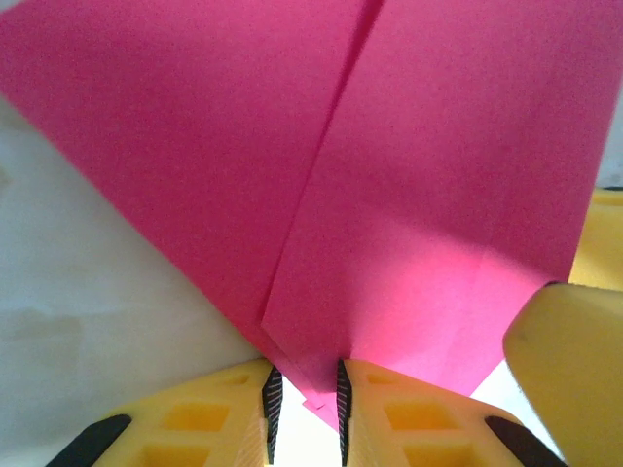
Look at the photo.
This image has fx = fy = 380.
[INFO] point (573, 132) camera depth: 9.1 centimetres
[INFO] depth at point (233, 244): 6.8 centimetres
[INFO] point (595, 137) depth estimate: 9.5 centimetres
